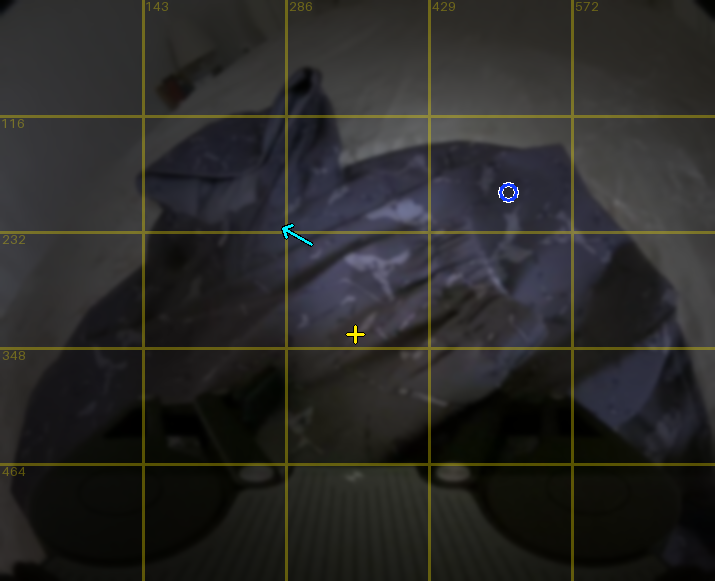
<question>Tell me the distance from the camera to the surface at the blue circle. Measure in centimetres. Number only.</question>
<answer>17.7</answer>
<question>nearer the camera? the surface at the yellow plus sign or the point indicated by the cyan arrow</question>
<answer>surface at the yellow plus sign</answer>
